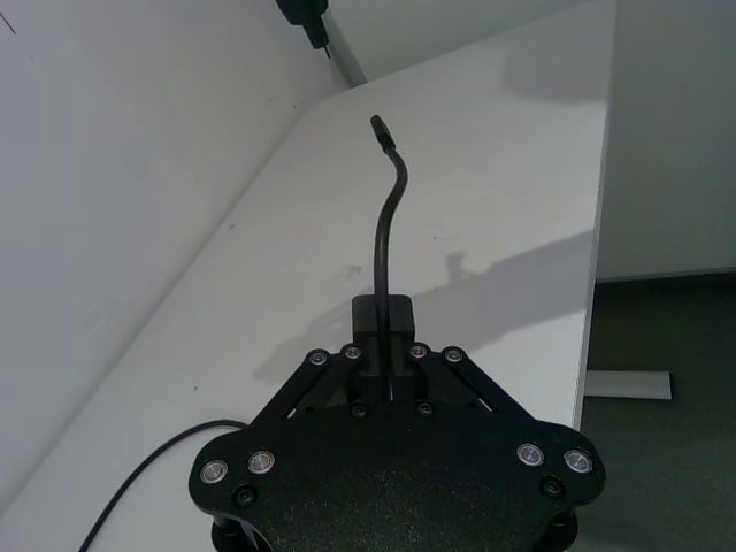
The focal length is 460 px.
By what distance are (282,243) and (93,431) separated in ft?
0.915

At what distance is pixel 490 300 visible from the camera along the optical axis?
1.081ft

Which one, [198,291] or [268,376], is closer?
[268,376]

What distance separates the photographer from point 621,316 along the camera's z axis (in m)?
1.114

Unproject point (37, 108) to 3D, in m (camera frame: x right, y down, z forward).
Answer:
(-0.363, -0.189, 0.492)

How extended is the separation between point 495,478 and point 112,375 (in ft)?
1.760

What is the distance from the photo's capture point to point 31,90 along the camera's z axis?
0.487m

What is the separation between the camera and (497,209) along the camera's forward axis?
1.302 ft

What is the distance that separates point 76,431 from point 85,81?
15.87 inches

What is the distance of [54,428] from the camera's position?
1.629 ft

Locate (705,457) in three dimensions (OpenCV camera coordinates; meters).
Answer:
(0.628, 0.328, 0.837)

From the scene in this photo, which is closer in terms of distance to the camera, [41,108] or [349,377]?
[349,377]

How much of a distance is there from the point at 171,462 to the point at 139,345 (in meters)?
0.215

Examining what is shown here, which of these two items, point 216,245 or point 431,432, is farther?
point 216,245

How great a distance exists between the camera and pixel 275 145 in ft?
2.659

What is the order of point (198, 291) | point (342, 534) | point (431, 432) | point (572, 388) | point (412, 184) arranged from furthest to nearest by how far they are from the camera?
point (198, 291) > point (412, 184) > point (572, 388) > point (431, 432) > point (342, 534)

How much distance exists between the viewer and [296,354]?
0.388 metres

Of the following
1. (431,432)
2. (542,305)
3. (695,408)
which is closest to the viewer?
(431,432)

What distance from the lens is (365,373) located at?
0.145 metres

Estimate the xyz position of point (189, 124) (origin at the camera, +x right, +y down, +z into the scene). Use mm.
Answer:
(-262, -229, 658)

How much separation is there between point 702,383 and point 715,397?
3.7 centimetres

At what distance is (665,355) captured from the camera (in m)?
0.999

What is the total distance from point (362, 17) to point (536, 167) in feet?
1.953
